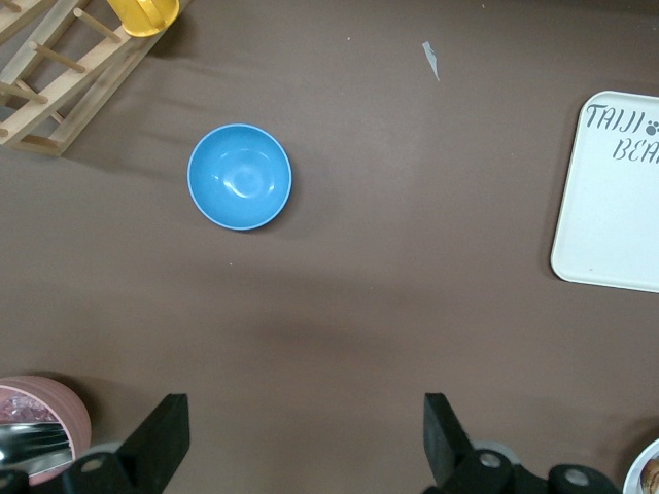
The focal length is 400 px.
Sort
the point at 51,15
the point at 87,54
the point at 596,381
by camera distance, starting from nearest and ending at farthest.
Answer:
the point at 87,54, the point at 51,15, the point at 596,381

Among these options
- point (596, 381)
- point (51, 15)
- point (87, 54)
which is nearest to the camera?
point (87, 54)

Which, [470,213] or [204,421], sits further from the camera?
[204,421]

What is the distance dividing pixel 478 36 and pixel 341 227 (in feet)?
1.05

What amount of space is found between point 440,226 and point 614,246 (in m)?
0.25

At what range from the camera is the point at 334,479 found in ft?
2.03

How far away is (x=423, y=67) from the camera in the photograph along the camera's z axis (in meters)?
0.54

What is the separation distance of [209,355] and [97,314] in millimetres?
178

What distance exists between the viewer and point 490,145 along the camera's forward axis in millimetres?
554

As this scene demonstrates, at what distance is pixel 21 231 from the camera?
57.7 centimetres

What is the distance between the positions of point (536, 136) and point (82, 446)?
768 millimetres

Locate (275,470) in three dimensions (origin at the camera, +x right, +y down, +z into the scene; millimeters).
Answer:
(-90, 343, 620)

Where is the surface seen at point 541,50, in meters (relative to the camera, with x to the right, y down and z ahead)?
(0.283, -0.273, 0.537)

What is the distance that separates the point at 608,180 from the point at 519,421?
1.237ft

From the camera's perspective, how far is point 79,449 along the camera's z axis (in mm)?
543

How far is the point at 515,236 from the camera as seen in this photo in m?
0.57

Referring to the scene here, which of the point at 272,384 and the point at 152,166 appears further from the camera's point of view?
the point at 272,384

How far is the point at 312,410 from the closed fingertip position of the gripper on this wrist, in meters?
0.48

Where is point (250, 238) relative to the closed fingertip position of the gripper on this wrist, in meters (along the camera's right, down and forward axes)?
(-0.108, -0.081, 0.410)

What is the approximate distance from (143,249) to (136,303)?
0.08 m

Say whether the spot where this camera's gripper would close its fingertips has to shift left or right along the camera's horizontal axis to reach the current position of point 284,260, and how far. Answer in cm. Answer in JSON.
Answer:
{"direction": "left", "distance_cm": 5.9}

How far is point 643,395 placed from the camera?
1.960 feet

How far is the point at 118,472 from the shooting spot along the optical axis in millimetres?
101

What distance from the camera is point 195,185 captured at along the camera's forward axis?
1.719ft

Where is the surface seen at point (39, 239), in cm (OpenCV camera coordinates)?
(-42.9, -1.8, 57.9)

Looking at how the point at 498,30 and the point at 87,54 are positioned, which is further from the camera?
the point at 498,30

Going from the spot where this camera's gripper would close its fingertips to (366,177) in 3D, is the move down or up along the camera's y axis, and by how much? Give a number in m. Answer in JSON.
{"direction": "up", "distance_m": 0.166}
